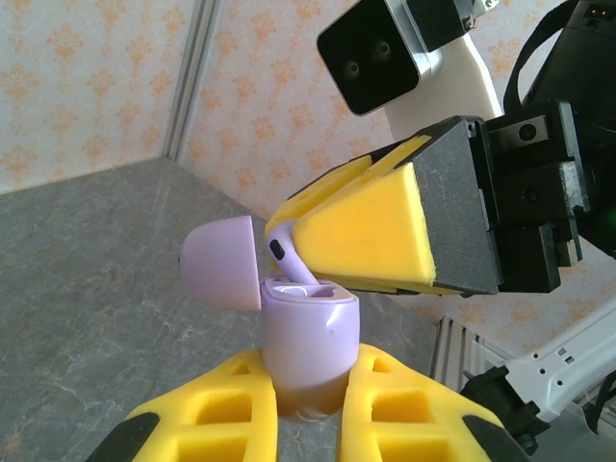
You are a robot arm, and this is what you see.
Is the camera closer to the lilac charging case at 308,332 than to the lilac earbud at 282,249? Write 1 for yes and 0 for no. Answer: 1
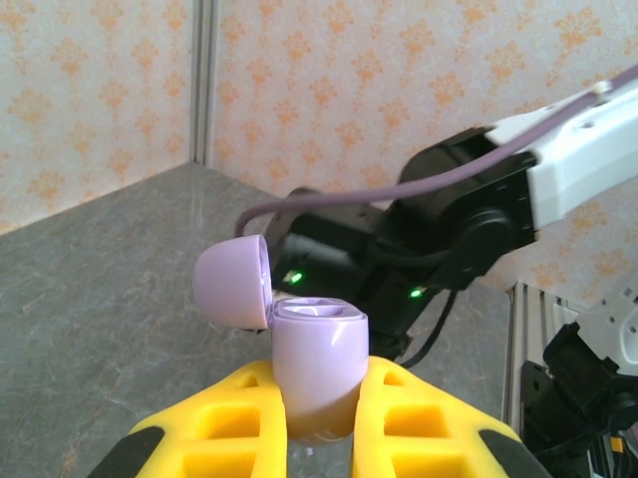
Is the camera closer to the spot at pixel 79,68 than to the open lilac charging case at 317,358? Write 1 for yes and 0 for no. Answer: 0
